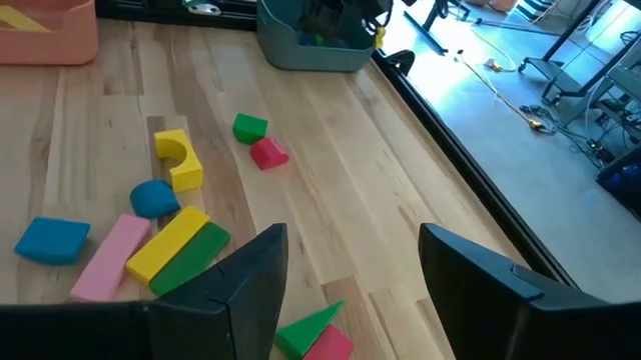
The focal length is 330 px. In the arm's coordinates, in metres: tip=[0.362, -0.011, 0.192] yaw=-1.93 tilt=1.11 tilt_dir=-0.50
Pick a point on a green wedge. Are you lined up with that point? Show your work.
Green wedge: at (304, 328)
Going straight down, the gripper lands: below the picture
Offset right in the picture ~ 0.019 m
Offset up in the picture ~ 0.024 m
Picture right, in the arm's axes = (cos(yaw), sin(yaw)) = (cos(-1.93), sin(-1.93)) = (-0.352, -0.936)
Picture up, in the arm's axes = (-sin(yaw), cos(yaw)) = (0.936, -0.352)
Move = offset right * picture right + offset up * picture up = 0.019 * (-0.352, -0.936) + 0.024 * (0.936, -0.352) = (0.016, -0.026) m
Target = tip + move = (0.362, -0.011) + (0.016, -0.026) = (0.378, -0.037) m
Distance to move = sqrt(0.016**2 + (-0.026)**2) = 0.031 m
Lined up (within 0.02 m)? 0.031 >= 0.02, so no
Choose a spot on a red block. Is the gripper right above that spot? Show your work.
Red block: at (331, 344)
Going straight down, the gripper lands: below the picture
Offset right in the picture ~ 0.045 m
Offset up in the picture ~ 0.019 m
Picture right, in the arm's axes = (cos(yaw), sin(yaw)) = (cos(-1.93), sin(-1.93)) = (-0.352, -0.936)
Picture up, in the arm's axes = (-sin(yaw), cos(yaw)) = (0.936, -0.352)
Move = offset right * picture right + offset up * picture up = 0.045 * (-0.352, -0.936) + 0.019 * (0.936, -0.352) = (0.002, -0.049) m
Target = tip + move = (0.362, -0.011) + (0.002, -0.049) = (0.364, -0.060) m
Distance to move = sqrt(0.002**2 + (-0.049)**2) = 0.049 m
Lined up (within 0.02 m)? 0.049 >= 0.02, so no
